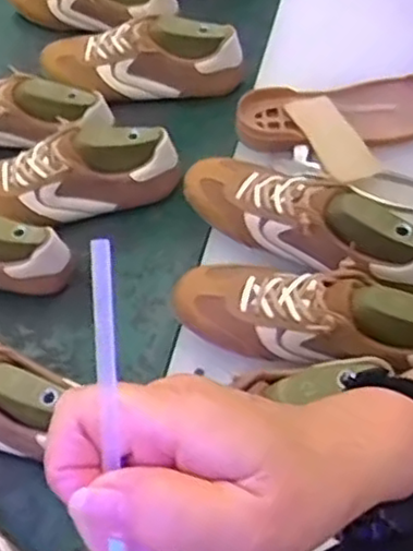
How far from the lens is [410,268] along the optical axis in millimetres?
664

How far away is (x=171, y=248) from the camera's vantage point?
82.6cm

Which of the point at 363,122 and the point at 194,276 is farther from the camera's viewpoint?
the point at 363,122

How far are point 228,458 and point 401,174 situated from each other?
2.027 ft

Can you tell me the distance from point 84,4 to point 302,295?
0.597 metres

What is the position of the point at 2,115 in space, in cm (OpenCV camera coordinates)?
(-25.5, -20.1, 86.5)

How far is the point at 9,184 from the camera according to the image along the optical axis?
0.838 m

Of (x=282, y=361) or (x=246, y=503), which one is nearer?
(x=246, y=503)

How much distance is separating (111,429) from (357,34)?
1.463 metres

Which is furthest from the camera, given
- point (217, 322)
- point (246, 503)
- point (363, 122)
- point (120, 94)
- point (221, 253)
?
point (120, 94)

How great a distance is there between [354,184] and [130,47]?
0.349 metres

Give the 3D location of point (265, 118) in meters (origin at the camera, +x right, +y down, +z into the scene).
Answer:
(0.071, -0.189, 0.840)

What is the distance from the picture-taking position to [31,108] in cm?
85.9

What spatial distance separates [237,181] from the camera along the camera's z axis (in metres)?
0.751

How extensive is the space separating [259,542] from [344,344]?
1.331 ft

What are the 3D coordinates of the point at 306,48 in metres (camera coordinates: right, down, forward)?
(0.232, -0.525, 1.605)

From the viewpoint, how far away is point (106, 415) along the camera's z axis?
0.773 feet

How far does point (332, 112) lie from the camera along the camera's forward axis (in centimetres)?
81.9

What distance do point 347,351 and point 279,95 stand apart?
359 mm

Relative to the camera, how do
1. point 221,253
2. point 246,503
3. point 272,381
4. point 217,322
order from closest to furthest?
point 246,503 < point 272,381 < point 217,322 < point 221,253

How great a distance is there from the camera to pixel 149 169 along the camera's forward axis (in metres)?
0.827

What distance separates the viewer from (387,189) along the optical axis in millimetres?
782

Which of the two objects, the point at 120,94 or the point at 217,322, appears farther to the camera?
the point at 120,94
